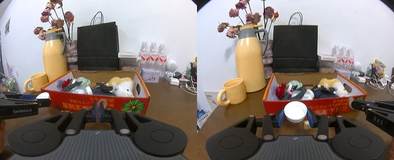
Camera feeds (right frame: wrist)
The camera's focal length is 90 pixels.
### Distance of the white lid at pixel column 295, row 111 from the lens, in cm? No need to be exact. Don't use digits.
Fifteen centimetres.

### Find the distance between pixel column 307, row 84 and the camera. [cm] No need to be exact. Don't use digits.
Forty-five centimetres.

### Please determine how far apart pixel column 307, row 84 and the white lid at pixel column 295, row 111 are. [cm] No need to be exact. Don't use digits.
Thirty-two centimetres.

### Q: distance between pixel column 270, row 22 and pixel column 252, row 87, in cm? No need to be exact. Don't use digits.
Forty-five centimetres.

